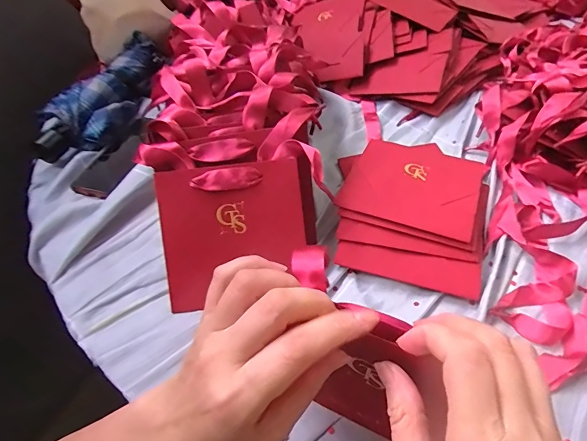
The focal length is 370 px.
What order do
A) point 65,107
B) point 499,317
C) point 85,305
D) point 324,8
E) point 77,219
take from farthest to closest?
point 324,8
point 65,107
point 77,219
point 85,305
point 499,317

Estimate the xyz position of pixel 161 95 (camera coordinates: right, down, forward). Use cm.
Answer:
(-15.7, -14.8, 44.0)

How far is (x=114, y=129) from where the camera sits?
0.547m

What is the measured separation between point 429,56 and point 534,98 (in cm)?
17.2

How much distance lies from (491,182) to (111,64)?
585mm

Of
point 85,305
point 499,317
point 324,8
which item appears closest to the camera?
point 499,317

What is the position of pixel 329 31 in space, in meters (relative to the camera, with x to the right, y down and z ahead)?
(0.059, -0.309, 0.606)

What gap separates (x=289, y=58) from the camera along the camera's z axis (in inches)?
16.85

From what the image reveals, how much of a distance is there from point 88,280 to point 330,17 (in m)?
0.566

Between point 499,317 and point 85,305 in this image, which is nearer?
point 499,317

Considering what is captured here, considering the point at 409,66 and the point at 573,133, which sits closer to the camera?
the point at 573,133

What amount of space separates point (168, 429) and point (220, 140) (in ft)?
0.838

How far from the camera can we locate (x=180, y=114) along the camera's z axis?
0.387 metres

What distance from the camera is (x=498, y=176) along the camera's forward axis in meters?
0.450

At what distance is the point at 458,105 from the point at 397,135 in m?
0.115

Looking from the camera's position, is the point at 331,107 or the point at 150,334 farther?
the point at 331,107

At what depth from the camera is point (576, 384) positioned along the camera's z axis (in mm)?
307

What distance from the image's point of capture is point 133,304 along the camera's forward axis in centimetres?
37.9

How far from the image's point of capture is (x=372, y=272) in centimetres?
38.4

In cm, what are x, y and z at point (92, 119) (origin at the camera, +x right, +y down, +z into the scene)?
(-29.5, -14.9, 54.4)

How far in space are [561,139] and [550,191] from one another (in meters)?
0.060

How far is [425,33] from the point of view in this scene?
23.38 inches

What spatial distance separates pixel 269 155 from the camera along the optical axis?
0.370 meters
